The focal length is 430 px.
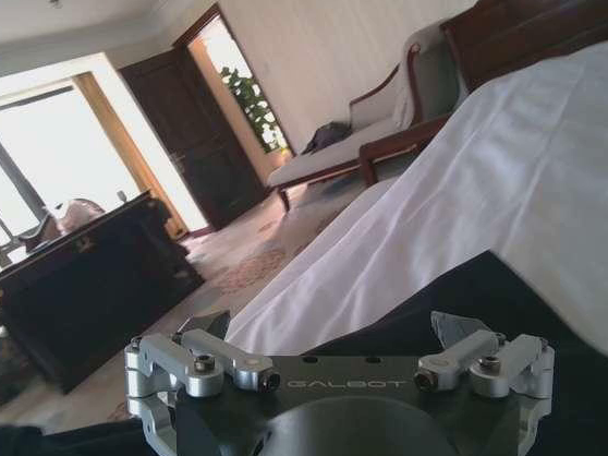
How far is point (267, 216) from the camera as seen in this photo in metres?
4.332

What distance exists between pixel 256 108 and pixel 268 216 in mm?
1638

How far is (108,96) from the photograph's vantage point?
473.2 centimetres

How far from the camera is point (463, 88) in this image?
118.52 inches

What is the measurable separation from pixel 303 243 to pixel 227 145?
2.550 meters

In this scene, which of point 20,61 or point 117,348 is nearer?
point 117,348

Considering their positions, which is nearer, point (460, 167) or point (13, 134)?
point (460, 167)

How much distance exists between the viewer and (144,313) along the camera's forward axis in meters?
3.063

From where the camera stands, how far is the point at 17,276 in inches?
97.76

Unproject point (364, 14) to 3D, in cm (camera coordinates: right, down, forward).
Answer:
(49.0, -173.1, 341.0)

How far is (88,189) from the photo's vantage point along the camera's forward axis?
4967mm

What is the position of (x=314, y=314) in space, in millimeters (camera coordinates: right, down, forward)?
(13, 110, 547)

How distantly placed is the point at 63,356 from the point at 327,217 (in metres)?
1.980

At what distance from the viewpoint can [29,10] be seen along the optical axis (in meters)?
3.373

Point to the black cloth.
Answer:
[578,393]

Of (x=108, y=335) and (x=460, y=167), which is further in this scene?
(x=108, y=335)

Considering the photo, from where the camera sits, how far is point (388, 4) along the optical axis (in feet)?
10.722

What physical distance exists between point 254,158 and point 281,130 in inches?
32.11
